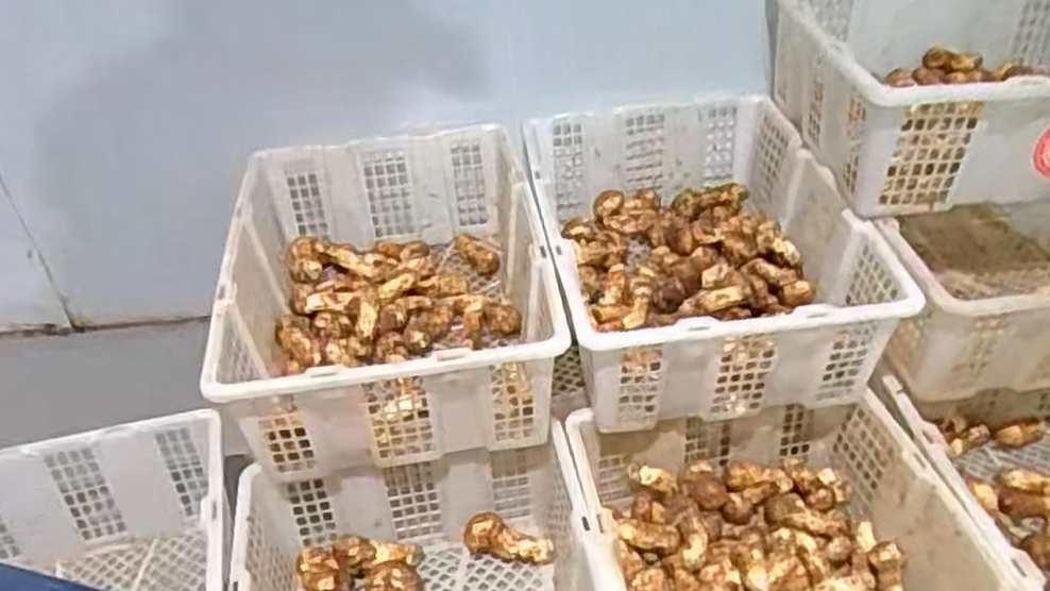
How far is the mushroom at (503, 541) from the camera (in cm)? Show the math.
Endpoints: (464, 529), (553, 549)
True span ~ 10.6 cm
Span in pixels = sqrt((553 - 464)**2 + (549 - 529)**2) = 91 px
Focal length ~ 840 px
Distance = focal length * true span / span in pixels = 840 * 10.6 / 91 = 97.8 cm
